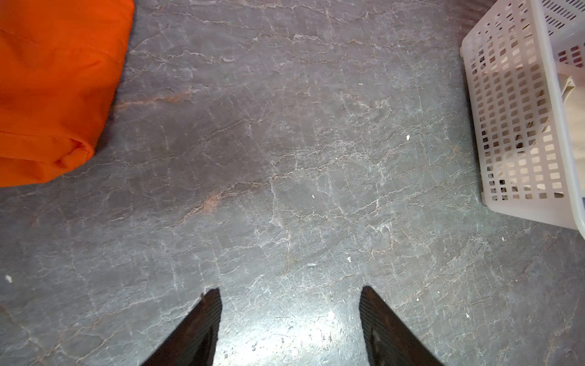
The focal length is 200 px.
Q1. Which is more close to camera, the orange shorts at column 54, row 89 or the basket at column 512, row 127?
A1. The orange shorts sits closer.

